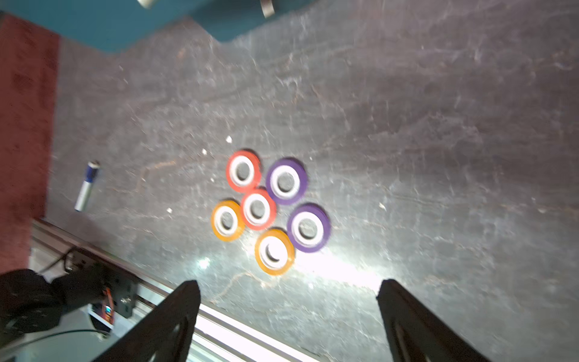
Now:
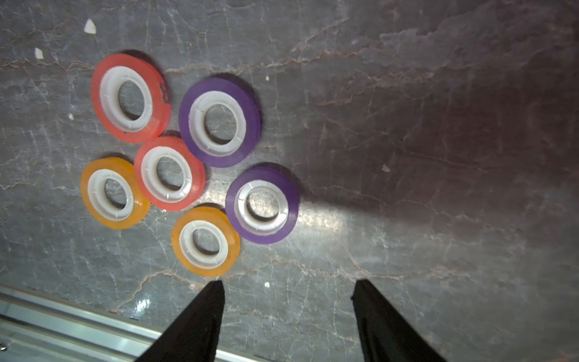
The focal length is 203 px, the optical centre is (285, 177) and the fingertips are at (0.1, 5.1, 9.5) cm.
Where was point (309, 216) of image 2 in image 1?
[337, 236]
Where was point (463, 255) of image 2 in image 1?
[447, 268]
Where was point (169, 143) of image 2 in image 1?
[259, 192]
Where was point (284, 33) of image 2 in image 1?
[319, 137]
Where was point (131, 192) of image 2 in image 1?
[237, 219]
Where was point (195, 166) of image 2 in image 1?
[272, 205]
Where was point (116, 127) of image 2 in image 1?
[234, 184]
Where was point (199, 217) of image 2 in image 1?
[272, 235]
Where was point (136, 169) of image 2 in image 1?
[241, 206]
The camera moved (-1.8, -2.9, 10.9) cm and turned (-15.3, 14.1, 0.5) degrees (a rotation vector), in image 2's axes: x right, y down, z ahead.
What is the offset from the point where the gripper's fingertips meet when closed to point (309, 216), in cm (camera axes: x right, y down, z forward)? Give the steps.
Same point in image 1: (337, 236)
Lens distortion: small, but non-square pixels can throw off triangulation
Estimated depth ≈ 15.0 cm
Right of the camera ≈ 1.8 cm
Down from the camera ≈ 2.7 cm
From the fingertips = (right, down, depth) − fingertips = (1.8, 2.7, 15.0) − (0.1, 5.1, 9.5) = (1.7, -2.4, 5.5) cm
Between the fingers? no
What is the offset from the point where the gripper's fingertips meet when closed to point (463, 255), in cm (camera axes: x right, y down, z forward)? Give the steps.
Same point in image 1: (447, 268)
Lens distortion: small
Corrected for the turn = (447, 268) rotated by (15.3, -14.1, -0.5) degrees = (370, 200)
Parallax in x = 370 − 463 = -93 px
Pixels from centre = 370 − 285 = 85 px
Depth = (focal length × move right − pixels from centre × move ahead) / parallax = (203 × (-1.8) − 85 × 10.9) / (-93) = (-365.4 − 926.5) / (-93) = -1291.9 / (-93) = 13.9 cm
Right of the camera ≈ 12.2 cm
Down from the camera ≈ 5.0 cm
From the fingertips = (right, down, depth) − fingertips = (12.2, 5.0, 13.9) − (0.1, 5.1, 9.5) = (12.1, -0.1, 4.4) cm
Between the fingers? no
